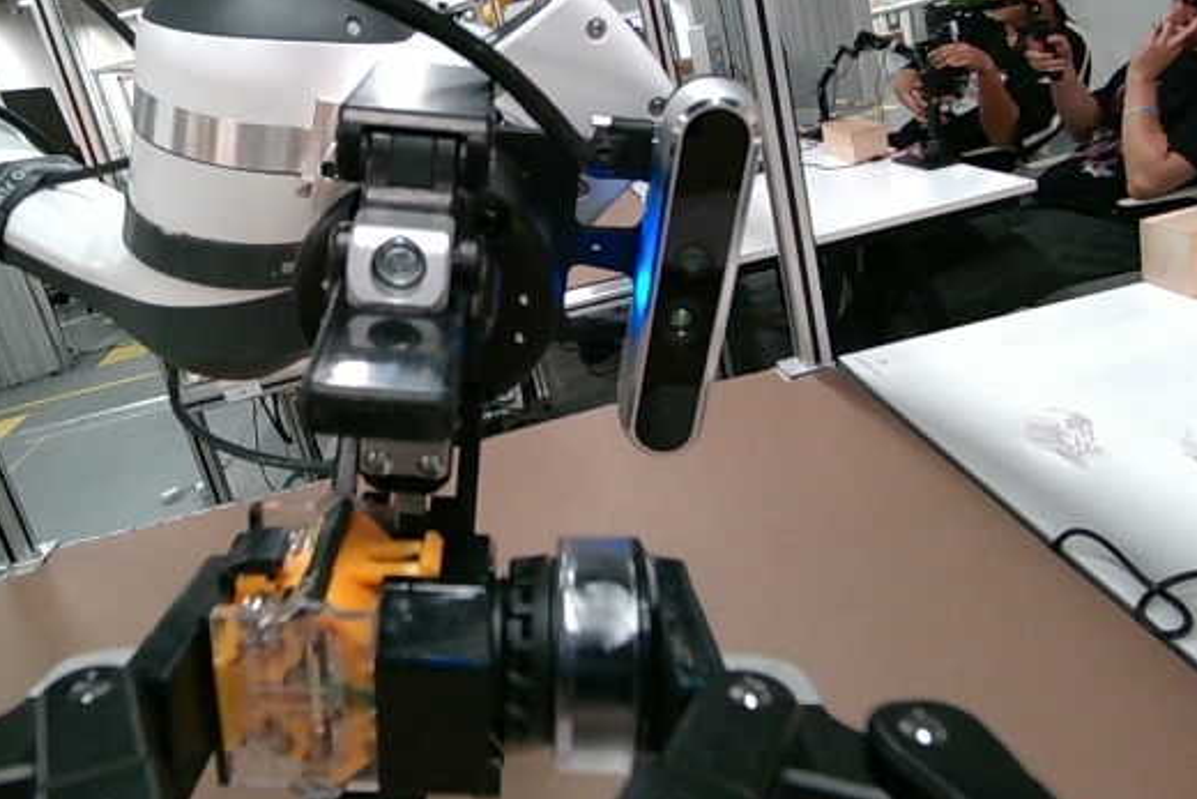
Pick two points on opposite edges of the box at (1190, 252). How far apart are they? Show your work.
Actual span ≈ 11.9 cm
Edges: (1190, 208), (1190, 295)
Span in pixels = 295 - 208 = 87 px
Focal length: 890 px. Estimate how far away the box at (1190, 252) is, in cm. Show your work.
Distance = focal length × actual span / span in pixels = 890 × 11.9 / 87 = 121.7 cm
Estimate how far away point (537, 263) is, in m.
0.205
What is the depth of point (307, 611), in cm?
12.5
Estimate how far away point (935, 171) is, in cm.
213.7
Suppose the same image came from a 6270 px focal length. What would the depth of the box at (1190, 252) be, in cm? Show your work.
Distance = focal length × actual span / span in pixels = 6270 × 11.9 / 87 = 857.6 cm
